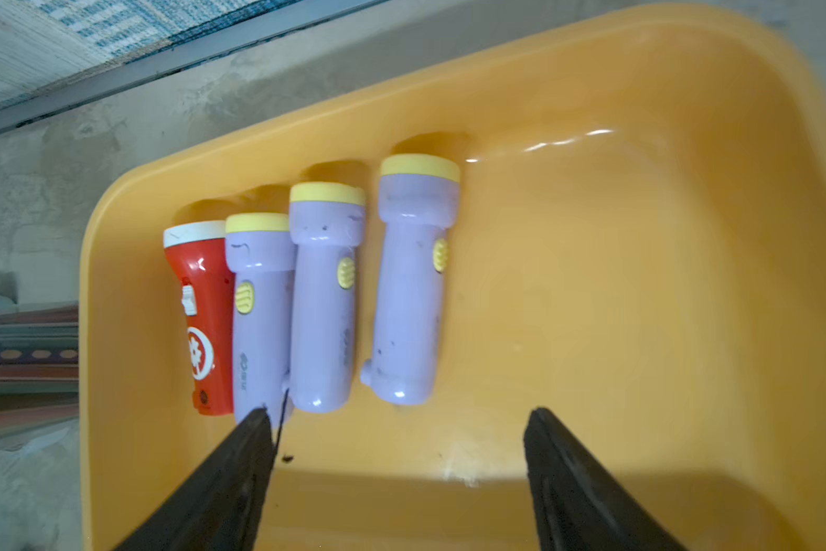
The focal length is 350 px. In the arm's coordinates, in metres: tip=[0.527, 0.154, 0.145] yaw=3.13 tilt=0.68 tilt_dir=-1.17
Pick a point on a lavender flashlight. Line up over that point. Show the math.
Lavender flashlight: pixel (418, 193)
Where the gripper would land: (465, 356)
Offset right in the picture ≈ -0.017 m
Offset up in the picture ≈ 0.083 m
Picture right, in the arm's axes = (cos(yaw), sin(yaw)) = (cos(3.13), sin(3.13)) = (-1.000, 0.012)
Picture up, in the arm's axes = (-sin(yaw), cos(yaw)) = (-0.012, -1.000)
Move = offset right · picture right + offset up · picture up = -0.017 · (-1.000, 0.012) + 0.083 · (-0.012, -1.000) = (0.016, -0.083) m
Goal = tip + move = (0.527, 0.154) + (0.016, -0.083) = (0.543, 0.071) m
Distance to move = √(0.016² + (-0.083)²) = 0.085 m
Already lined up (within 0.02 m)? 0.085 ≥ 0.02, so no
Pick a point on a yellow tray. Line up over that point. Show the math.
Yellow tray: pixel (669, 294)
Where the gripper would land: (465, 356)
Offset right in the picture ≈ 0.106 m
Offset up in the picture ≈ 0.035 m
Picture right, in the arm's axes = (cos(yaw), sin(yaw)) = (cos(3.13), sin(3.13)) = (-1.000, 0.012)
Picture up, in the arm's axes = (-sin(yaw), cos(yaw)) = (-0.012, -1.000)
Move = offset right · picture right + offset up · picture up = 0.106 · (-1.000, 0.012) + 0.035 · (-0.012, -1.000) = (-0.106, -0.034) m
Goal = tip + move = (0.527, 0.154) + (-0.106, -0.034) = (0.421, 0.120) m
Distance to move = √((-0.106)² + (-0.034)²) = 0.111 m
Already lined up (within 0.02 m)? 0.111 ≥ 0.02, so no
